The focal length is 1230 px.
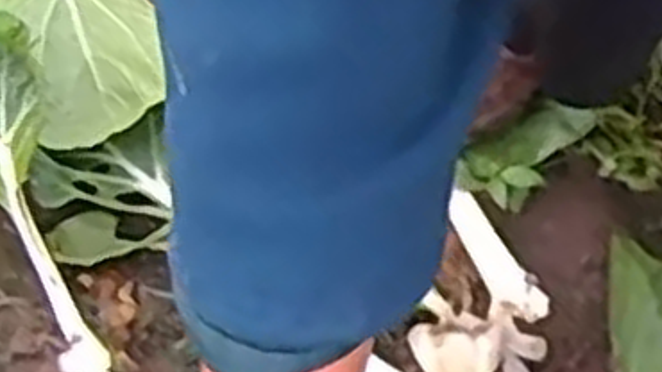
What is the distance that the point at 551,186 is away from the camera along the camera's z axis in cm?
55.4

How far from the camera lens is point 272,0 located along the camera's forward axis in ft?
1.015

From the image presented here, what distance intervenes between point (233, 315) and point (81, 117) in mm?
191

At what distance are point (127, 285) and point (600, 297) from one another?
7.85 inches

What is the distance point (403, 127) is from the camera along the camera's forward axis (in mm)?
335

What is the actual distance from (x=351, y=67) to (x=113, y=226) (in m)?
0.248

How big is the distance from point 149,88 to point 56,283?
0.298 ft

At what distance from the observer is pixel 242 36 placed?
0.315m

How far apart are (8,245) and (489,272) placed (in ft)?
0.672

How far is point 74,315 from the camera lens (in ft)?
1.609

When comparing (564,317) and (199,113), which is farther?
(564,317)

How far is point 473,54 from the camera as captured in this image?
338 millimetres

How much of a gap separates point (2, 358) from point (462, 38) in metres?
0.266

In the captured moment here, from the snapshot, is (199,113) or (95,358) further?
(95,358)

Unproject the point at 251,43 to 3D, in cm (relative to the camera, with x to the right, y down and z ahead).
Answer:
(-2.0, -3.6, 31.4)

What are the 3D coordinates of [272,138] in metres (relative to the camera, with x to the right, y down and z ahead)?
(-0.015, -0.012, 0.321)

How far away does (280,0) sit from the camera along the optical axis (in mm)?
309

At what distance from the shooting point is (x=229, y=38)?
0.317 m

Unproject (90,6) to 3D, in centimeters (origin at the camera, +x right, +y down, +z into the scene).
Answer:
(-10.8, -8.0, 54.1)

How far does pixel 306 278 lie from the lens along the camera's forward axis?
1.105 feet
